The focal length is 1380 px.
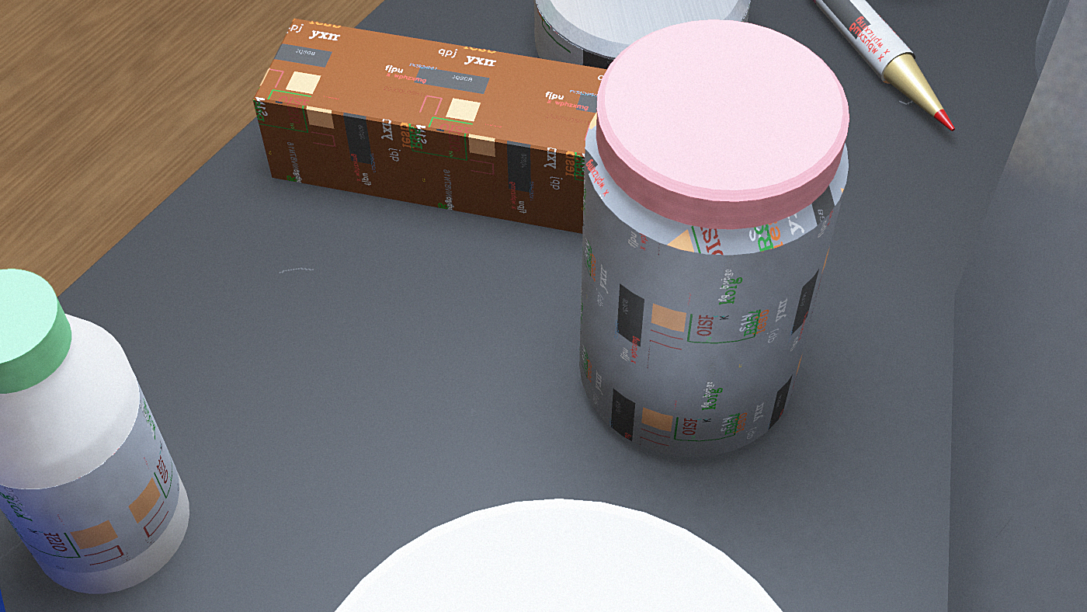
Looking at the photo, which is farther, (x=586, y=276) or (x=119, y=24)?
(x=119, y=24)

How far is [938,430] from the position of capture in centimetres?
45.6

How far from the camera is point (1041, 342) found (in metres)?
0.352

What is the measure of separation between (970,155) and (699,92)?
20.2cm

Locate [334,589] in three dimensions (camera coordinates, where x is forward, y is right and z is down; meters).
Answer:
(0.424, -0.064, 0.087)

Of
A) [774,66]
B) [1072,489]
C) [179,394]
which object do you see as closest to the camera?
[1072,489]

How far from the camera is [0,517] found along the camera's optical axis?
1.440 ft

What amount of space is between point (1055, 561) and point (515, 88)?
25.8cm

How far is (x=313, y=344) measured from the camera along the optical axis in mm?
478

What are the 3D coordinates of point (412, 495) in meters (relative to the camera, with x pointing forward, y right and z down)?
(0.443, -0.042, 0.061)

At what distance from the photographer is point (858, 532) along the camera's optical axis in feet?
1.424

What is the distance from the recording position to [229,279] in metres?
0.495

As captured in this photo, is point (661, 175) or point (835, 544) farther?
point (835, 544)

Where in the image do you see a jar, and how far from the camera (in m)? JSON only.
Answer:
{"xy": [706, 231], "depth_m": 0.359}

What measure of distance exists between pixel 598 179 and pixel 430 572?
4.99 inches

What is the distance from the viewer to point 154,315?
486 mm

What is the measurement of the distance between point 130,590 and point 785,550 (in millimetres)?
203

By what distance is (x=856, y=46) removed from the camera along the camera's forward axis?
554 mm
